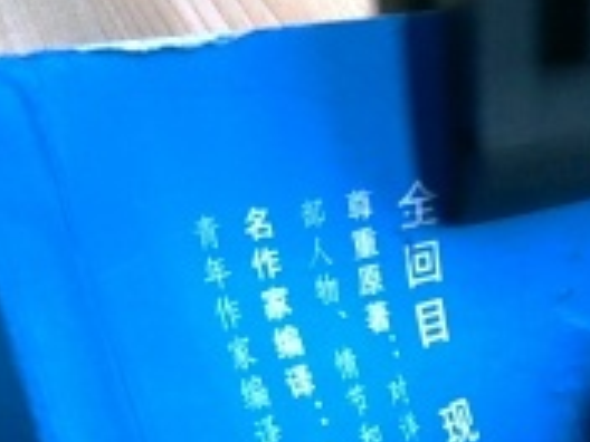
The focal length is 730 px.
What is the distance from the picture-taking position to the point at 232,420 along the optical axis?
0.062 meters

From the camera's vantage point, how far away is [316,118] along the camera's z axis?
68 millimetres

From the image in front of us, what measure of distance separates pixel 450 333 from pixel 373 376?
1.1cm

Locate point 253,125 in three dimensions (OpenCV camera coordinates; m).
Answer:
(-0.004, -0.008, 0.066)

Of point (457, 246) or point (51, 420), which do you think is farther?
point (457, 246)

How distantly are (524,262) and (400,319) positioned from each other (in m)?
0.018

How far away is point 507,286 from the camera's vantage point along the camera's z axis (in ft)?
0.268

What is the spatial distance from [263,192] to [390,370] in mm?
22

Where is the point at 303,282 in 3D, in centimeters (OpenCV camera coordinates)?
(0.1, 0.6, 6.7)

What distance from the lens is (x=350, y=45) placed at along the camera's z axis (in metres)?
0.070

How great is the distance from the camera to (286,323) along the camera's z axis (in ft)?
0.218

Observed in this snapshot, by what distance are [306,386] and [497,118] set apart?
3.1 centimetres

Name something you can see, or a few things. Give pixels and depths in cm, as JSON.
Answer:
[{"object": "book", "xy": [15, 386], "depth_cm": 5.1}]

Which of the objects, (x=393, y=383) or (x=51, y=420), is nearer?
(x=51, y=420)

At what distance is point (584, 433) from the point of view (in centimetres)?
8.0

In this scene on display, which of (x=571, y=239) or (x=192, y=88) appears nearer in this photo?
(x=192, y=88)

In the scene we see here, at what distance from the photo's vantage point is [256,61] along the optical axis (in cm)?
6.6

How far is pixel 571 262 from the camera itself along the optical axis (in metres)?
0.087
